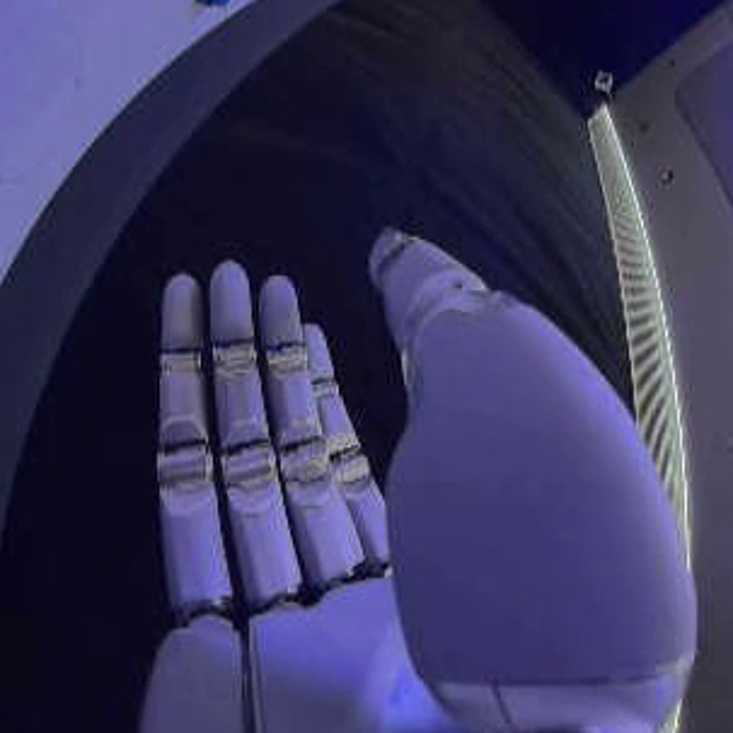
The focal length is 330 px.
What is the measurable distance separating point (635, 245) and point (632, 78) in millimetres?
1402

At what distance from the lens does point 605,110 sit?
1897 mm

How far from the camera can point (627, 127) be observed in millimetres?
1662

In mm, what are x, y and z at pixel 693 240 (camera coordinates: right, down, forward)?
(1701, -575, 1122)

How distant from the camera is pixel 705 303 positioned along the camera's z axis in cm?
102.4

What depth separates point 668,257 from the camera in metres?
1.262

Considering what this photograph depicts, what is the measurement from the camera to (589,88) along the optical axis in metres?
1.920

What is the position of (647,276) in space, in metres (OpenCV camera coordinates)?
(1.523, -0.422, 1.343)

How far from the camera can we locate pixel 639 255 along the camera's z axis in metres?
1.396

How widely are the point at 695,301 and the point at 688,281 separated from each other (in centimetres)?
10.8

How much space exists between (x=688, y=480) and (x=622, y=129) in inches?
81.25

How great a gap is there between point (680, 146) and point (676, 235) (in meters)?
0.550

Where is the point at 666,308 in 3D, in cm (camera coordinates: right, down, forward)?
(155.8, -27.0, 123.7)

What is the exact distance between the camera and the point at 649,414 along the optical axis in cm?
109.7

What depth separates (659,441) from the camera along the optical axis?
1.051 metres

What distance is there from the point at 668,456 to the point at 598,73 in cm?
244.6

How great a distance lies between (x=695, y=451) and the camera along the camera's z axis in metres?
0.954
